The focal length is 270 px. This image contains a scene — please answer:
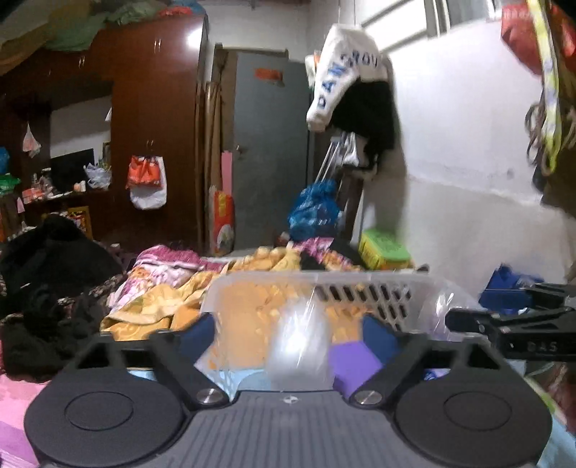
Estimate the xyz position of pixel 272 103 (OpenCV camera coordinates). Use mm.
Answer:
(-151, -1469, 2287)

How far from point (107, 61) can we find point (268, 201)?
215.5 centimetres

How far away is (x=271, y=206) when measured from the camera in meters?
2.67

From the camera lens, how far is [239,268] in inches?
46.69

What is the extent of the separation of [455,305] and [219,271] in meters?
1.05

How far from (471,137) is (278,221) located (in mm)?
2142

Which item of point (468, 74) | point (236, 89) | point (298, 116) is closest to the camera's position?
point (468, 74)

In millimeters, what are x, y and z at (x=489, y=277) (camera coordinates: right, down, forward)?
(688, 75, 730)

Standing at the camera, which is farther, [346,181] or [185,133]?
[185,133]

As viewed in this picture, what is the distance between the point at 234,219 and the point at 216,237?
0.924 feet

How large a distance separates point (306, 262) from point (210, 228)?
153.6 centimetres

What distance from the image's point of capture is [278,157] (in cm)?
252.0

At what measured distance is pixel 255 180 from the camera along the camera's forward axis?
2538 millimetres

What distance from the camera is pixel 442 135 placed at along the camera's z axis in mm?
884

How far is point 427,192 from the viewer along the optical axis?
1028 millimetres

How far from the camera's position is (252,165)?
2.48 m

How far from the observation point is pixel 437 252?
997 mm

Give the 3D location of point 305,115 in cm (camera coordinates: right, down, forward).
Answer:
(17.3, -139.7, 241.4)

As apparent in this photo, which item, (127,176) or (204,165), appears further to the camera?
(204,165)

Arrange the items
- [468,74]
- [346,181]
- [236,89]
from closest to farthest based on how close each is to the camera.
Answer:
[468,74] < [346,181] < [236,89]

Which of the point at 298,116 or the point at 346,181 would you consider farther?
the point at 298,116

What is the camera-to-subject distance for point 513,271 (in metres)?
0.63

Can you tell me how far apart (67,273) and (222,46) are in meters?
2.61
